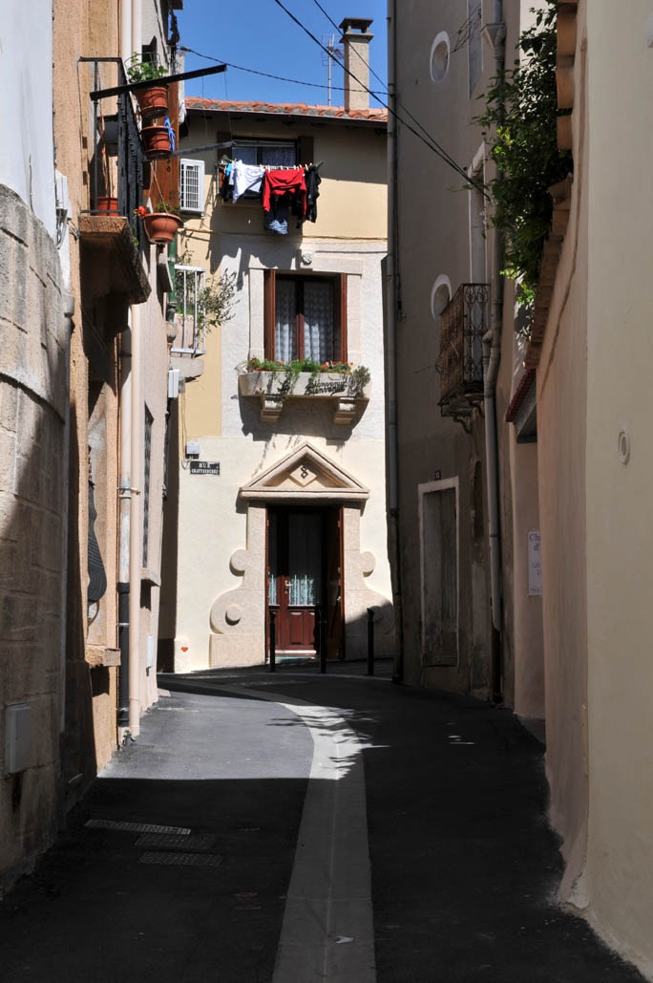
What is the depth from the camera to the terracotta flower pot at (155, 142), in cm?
1157.8
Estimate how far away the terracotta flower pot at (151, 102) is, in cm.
1169.5
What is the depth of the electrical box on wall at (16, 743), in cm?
596.9
